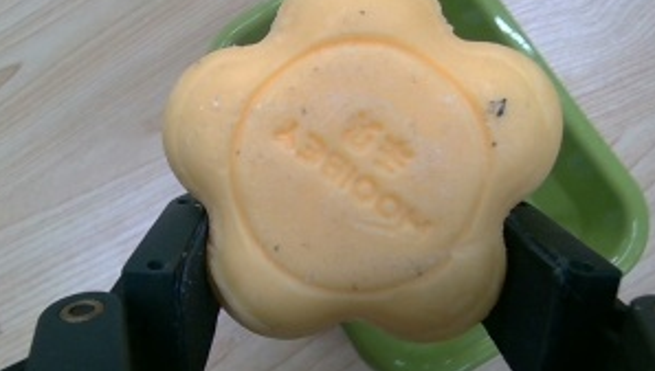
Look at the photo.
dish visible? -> Yep
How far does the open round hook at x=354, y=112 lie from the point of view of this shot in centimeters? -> I can't see the open round hook here.
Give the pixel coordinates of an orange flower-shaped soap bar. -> x=363, y=156
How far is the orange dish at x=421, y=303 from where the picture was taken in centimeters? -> This photo doesn't show any orange dish.
